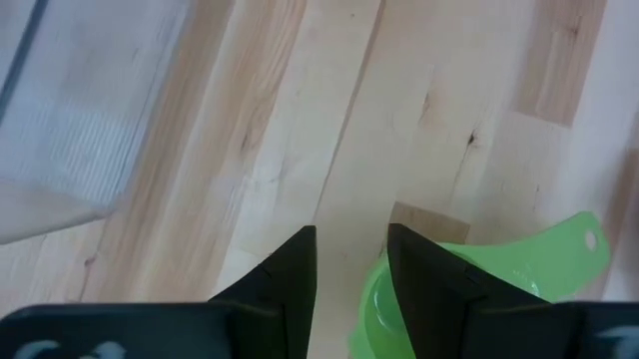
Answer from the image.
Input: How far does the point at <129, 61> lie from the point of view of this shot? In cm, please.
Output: 20.1 cm
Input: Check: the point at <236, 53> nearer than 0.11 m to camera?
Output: no
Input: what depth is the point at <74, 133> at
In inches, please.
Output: 7.9 in
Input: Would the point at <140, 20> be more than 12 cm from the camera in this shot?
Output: yes
